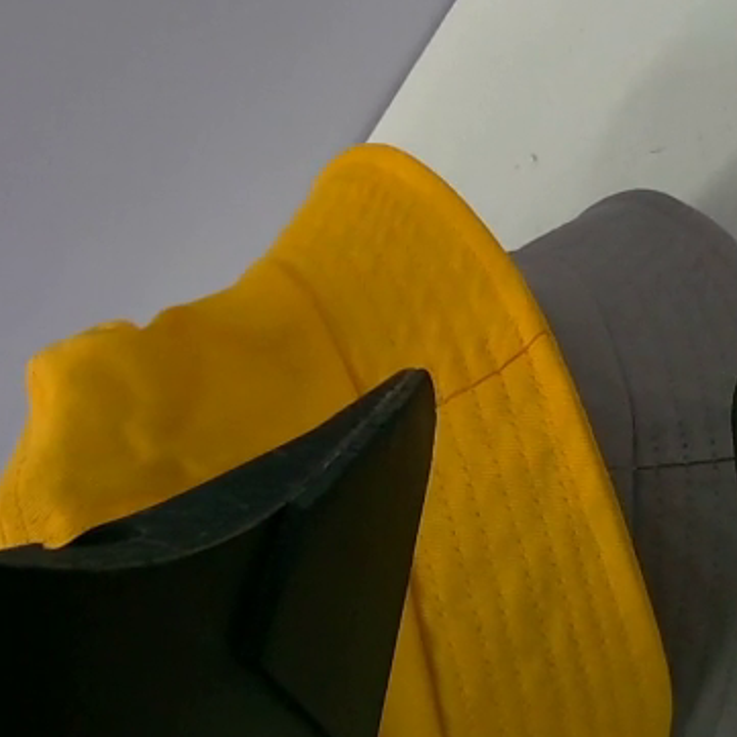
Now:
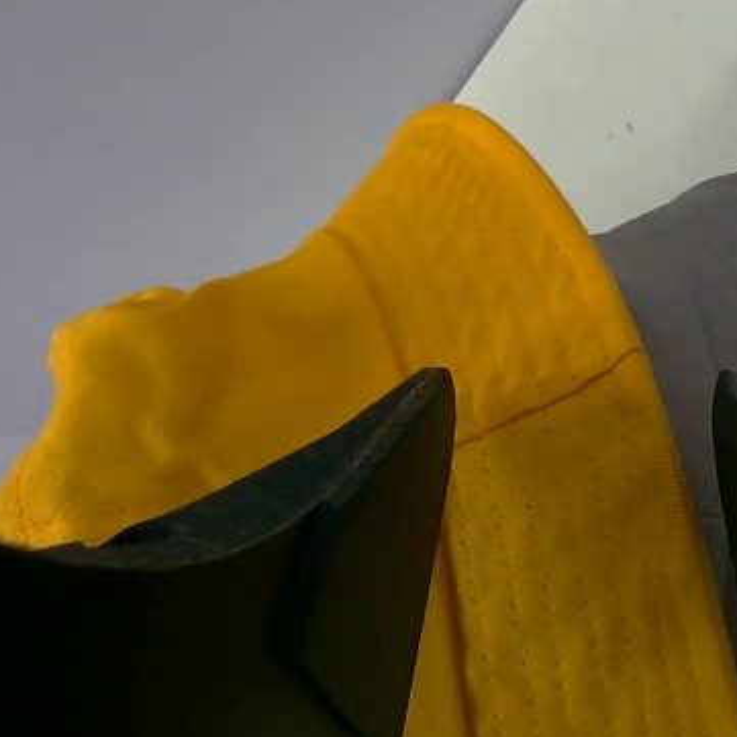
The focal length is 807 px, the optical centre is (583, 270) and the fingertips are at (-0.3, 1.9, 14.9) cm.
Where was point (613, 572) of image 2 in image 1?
[539, 512]
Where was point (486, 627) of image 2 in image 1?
[437, 571]
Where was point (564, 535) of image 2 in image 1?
[496, 488]
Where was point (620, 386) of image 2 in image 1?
[533, 363]
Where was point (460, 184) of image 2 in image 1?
[386, 211]
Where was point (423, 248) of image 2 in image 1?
[358, 267]
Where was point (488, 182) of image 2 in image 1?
[411, 208]
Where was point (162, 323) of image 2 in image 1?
[132, 344]
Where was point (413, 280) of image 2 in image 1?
[351, 295]
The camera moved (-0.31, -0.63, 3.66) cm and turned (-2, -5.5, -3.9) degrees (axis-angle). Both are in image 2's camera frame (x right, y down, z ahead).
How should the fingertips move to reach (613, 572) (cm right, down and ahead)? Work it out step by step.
Same point in image 1: (539, 512)
Lens distortion: small
Corrected for the turn = (539, 512) rotated by (2, 5.5, 3.9) degrees = (601, 480)
Shift in y = 480 - 572 = -92 px
Pixels from centre = 480 - 270 = 210 px
Depth = (focal length × move down - pixels from centre × move ahead) / shift = (807 × (-0.63) - 210 × 3.66) / (-92) = (-508.41 - 768.6) / (-92) = -1277.01 / (-92) = 13.9 cm
Right of the camera = (x - centre x) × depth / focal length = (613 - 583) × 13.9 / 807 = 0.5 cm
Down from the camera = (y - centre y) × depth / focal length = (572 - 270) × 13.9 / 807 = 5.2 cm
From the fingertips = (right, down, depth) - fingertips = (0.5, 5.2, 13.9) - (-0.3, 1.9, 14.9) = (0.8, 3.3, -1.0) cm
If I closed now, would that point be between the fingertips? maybe
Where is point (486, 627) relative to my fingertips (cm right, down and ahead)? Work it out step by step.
Same point in image 1: (437, 571)
Lens distortion: small
Corrected for the turn = (437, 571) rotated by (2, 5.5, 3.9) degrees = (499, 528)
Shift in y = 528 - 627 = -99 px
Pixels from centre = 528 - 270 = 258 px
Depth = (focal length × move down - pixels from centre × move ahead) / shift = (807 × (-0.63) - 258 × 3.66) / (-99) = (-508.41 - 944.28) / (-99) = -1452.69 / (-99) = 14.7 cm
Right of the camera = (x - centre x) × depth / focal length = (486 - 583) × 14.7 / 807 = -1.8 cm
Down from the camera = (y - centre y) × depth / focal length = (627 - 270) × 14.7 / 807 = 6.5 cm
From the fingertips = (right, down, depth) - fingertips = (-1.8, 6.5, 14.7) - (-0.3, 1.9, 14.9) = (-1.5, 4.6, -0.2) cm
If I closed now, would that point be between the fingertips? no
